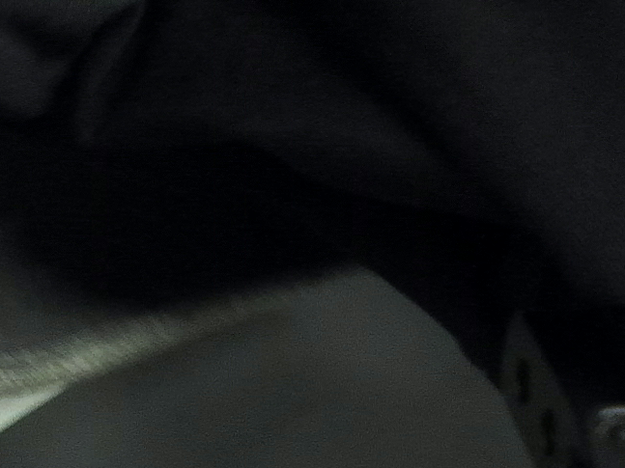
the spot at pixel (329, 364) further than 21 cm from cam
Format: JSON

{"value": true}

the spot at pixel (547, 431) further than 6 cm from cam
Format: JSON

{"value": true}

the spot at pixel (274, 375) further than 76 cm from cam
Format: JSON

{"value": false}

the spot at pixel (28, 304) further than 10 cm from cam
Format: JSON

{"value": true}

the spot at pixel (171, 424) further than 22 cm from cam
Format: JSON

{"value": true}

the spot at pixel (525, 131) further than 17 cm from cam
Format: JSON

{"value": false}

